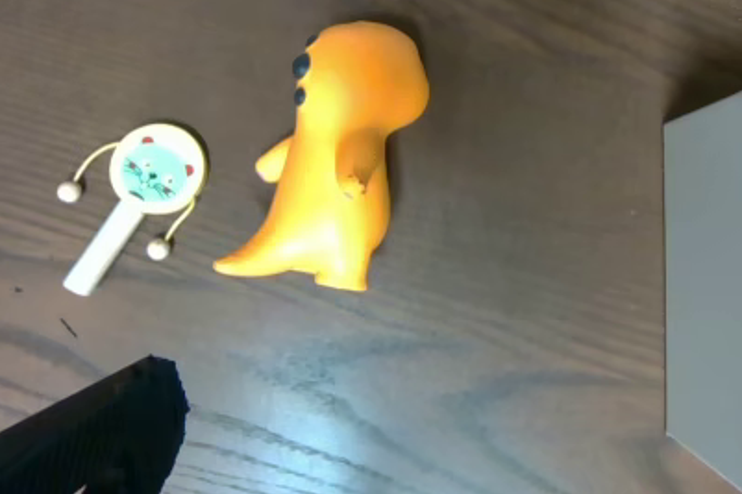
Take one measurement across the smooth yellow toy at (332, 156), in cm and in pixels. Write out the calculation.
True size ≈ 12.9 cm
Endpoints: (293, 269), (379, 24)
Size in pixels = √((379 - 293)² + (269 - 24)²) = 260 px
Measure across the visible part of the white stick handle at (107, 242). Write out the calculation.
True size ≈ 5.4 cm
Endpoints: (74, 291), (132, 207)
Size in pixels = √((132 - 74)² + (291 - 207)²) = 102 px
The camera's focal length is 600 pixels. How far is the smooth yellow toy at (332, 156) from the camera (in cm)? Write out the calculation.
Depth = focal length × true size / size in pixels = 600 × 12.9 / 260 = 29.8 cm
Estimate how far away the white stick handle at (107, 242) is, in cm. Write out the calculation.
Depth = focal length × true size / size in pixels = 600 × 5.4 / 102 = 31.8 cm
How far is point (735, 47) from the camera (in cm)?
37.8
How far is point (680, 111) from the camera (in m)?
0.371
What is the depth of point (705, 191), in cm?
31.2
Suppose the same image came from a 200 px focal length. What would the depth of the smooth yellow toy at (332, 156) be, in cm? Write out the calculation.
Depth = focal length × true size / size in pixels = 200 × 12.9 / 260 = 9.9 cm
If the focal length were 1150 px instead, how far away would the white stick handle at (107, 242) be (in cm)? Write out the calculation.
Depth = focal length × true size / size in pixels = 1150 × 5.4 / 102 = 60.9 cm
